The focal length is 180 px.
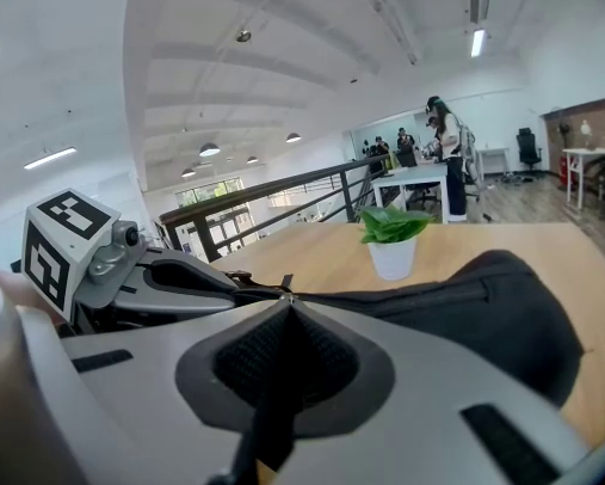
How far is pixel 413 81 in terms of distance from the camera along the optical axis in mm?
3463

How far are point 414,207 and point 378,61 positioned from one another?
13.793ft

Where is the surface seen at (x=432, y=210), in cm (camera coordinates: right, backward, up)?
(212.2, -258.4, 45.0)

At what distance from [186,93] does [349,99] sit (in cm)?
498.6

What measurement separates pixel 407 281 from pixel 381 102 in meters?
6.398

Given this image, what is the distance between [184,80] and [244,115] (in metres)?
2.534

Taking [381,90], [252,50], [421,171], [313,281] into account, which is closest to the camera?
[313,281]

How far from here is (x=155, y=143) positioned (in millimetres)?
3939

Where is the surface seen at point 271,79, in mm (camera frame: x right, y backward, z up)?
(-753, -3476, 4161)

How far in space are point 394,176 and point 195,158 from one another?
6681 millimetres

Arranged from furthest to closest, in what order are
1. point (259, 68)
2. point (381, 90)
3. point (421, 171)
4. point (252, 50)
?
point (381, 90) > point (259, 68) > point (252, 50) > point (421, 171)

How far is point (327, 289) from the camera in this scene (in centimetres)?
41.1

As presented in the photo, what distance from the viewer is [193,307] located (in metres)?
0.126

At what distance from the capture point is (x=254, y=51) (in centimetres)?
233.7

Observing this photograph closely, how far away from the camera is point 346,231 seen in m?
0.718

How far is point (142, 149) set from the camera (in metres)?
1.999

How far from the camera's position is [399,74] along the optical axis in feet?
11.697

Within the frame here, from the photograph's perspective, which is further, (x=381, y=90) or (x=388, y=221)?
(x=381, y=90)

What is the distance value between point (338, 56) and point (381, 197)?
4.219m

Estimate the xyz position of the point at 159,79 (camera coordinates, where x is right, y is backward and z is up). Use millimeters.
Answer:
(-2788, -2007, 3074)

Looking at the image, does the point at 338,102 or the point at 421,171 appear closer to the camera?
the point at 421,171

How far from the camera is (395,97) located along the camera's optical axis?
13.340 ft
